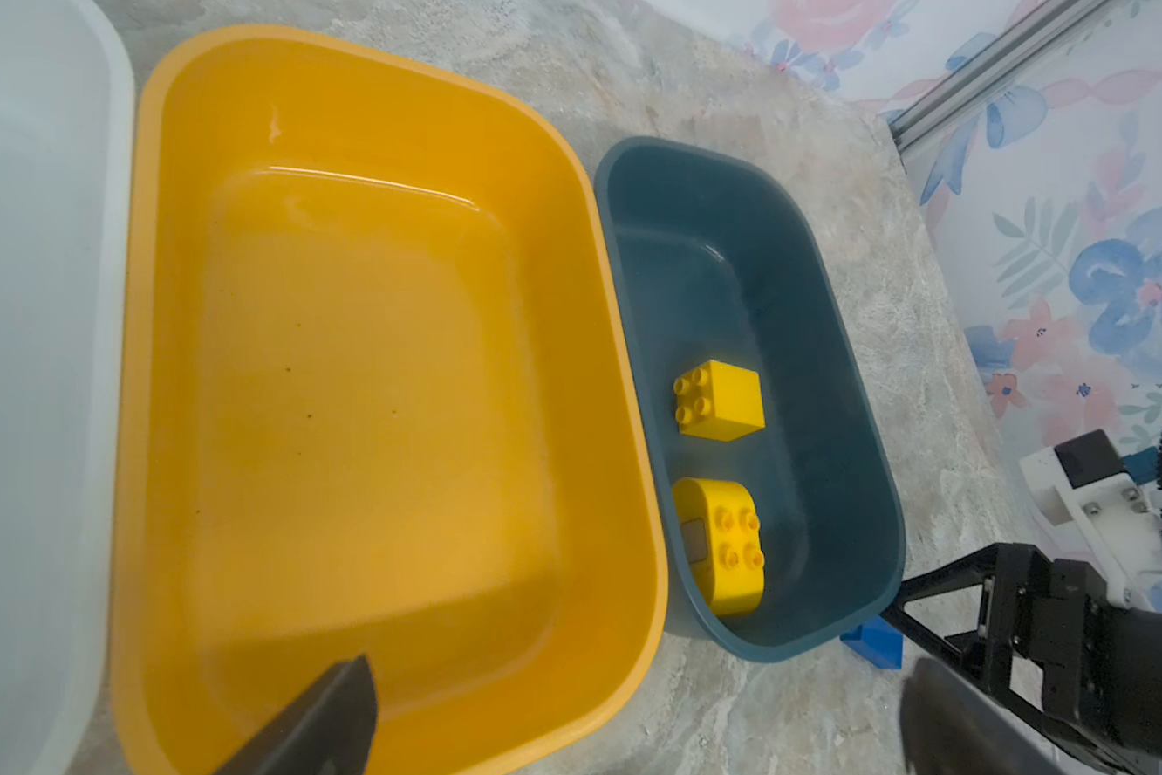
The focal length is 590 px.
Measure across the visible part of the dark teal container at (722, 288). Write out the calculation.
Actual size ≈ 24.6 cm
Edges: (715, 154), (798, 652)
Apparent size = √((798 − 715)² + (652 − 154)²) = 505 px
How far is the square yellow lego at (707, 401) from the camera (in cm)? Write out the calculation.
Actual size ≈ 4.8 cm
Edges: (676, 403), (760, 398)
Apparent size = √((760 − 676)² + (403 − 398)²) = 84 px
Depth = focal length × actual size / apparent size = 590 × 4.8 / 84 = 33.7 cm
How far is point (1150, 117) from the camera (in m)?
0.55
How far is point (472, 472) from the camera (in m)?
0.26
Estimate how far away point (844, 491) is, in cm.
34.7
